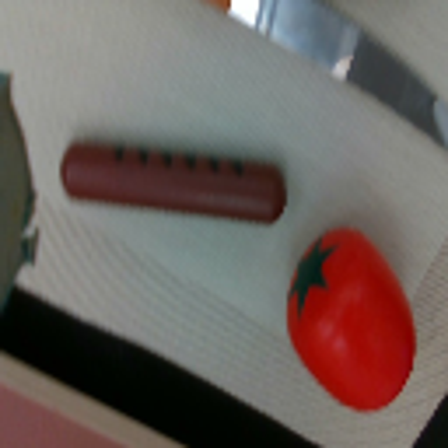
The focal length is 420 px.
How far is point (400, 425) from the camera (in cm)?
24.0
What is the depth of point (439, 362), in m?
0.228
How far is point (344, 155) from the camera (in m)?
0.195
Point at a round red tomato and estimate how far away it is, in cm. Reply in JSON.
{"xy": [355, 320], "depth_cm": 17.6}
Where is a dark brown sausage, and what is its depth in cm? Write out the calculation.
Position in the image: (173, 180)
Edge pixels: (61, 166), (286, 196)
Span in pixels = sqrt((286 - 61)^2 + (196 - 166)^2) = 227 px
Real span: about 10.1 cm
Depth = focal length * real span / span in pixels = 420 * 10.1 / 227 = 18.7 cm
